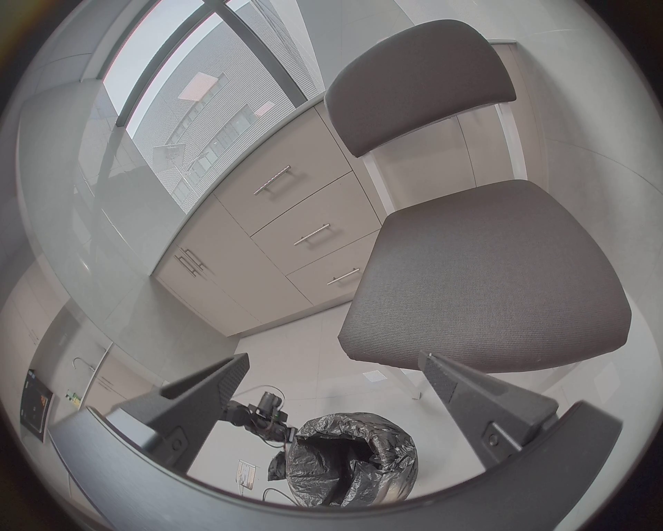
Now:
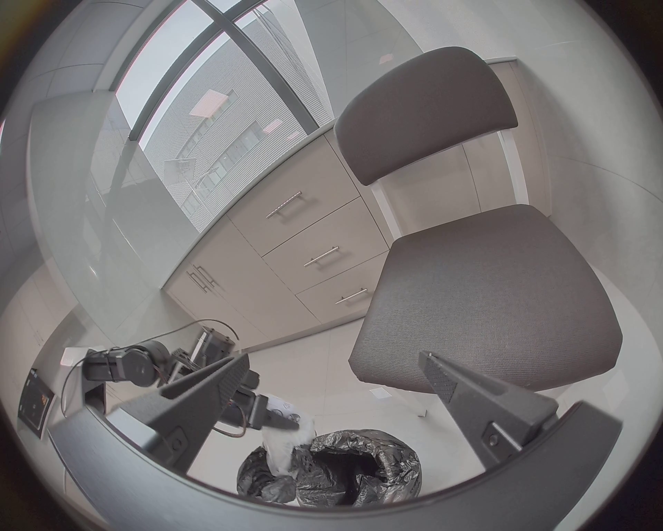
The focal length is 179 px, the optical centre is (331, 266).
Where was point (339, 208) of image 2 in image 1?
[329, 183]
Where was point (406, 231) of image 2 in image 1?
[400, 205]
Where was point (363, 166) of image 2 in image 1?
[354, 136]
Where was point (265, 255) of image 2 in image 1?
[254, 235]
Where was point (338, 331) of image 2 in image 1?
[330, 313]
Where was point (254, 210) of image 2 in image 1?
[241, 187]
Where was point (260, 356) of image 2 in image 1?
[252, 341]
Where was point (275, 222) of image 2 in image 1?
[263, 199]
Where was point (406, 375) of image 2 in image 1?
[401, 350]
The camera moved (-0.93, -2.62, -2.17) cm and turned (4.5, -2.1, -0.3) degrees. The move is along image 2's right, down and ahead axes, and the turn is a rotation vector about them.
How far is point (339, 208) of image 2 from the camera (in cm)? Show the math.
Match in image 1: (329, 183)
Lens distortion: small
Without the rotation = (329, 183) rotated by (-4.5, 2.1, 0.3) degrees = (336, 200)
Parallax in y = 200 - 208 = -8 px, too small to triangulate
Estimated depth ≈ 57.1 cm
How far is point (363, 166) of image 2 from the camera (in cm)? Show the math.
Match in image 1: (354, 136)
Lens distortion: too large to triangulate
Estimated depth ≈ 38.7 cm
